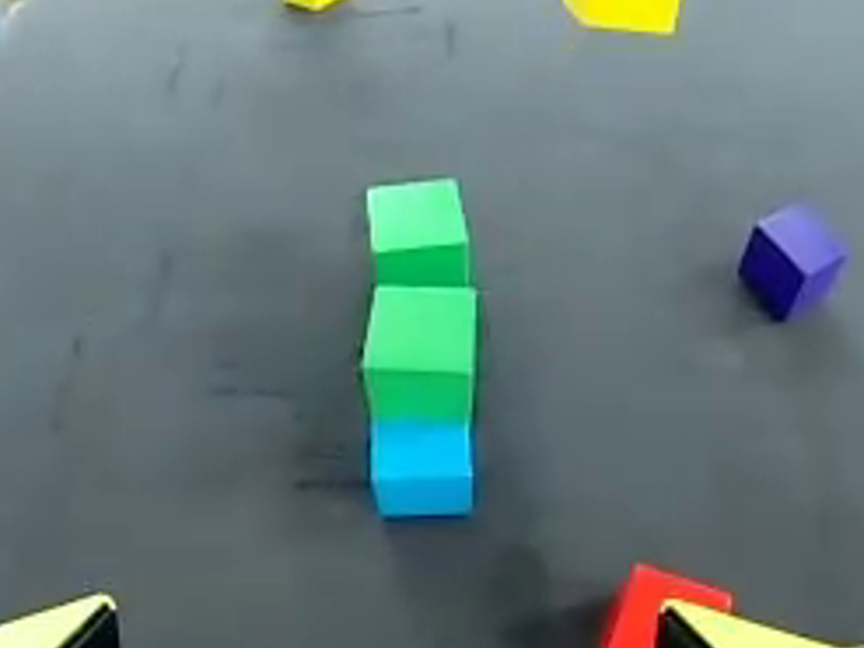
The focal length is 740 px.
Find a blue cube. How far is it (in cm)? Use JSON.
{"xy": [425, 464], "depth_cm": 21.8}
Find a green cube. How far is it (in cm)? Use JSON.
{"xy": [425, 324], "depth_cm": 21.2}
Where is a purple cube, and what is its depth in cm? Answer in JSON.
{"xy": [788, 264], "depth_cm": 24.9}
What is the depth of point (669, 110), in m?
0.35
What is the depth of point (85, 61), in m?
0.43
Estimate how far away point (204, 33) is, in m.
0.43
